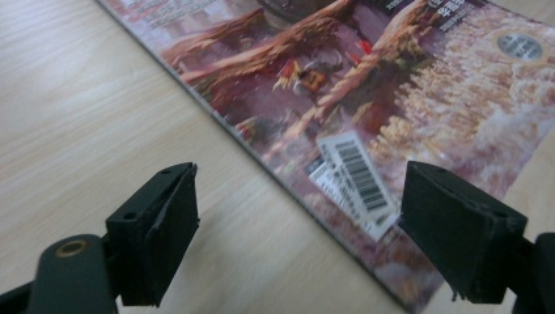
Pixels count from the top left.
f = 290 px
If this image were displayed normally, would the round silver sticker located at (x=521, y=47) show up on the left or right half?
Right.
Counting objects from the left edge of the photo, would the round silver sticker located at (x=521, y=47) be counted before the magazine?
No.
If the image is revealed gradually from the bottom up, which of the white barcode sticker located at (x=354, y=186) or the magazine appears first?
The white barcode sticker.
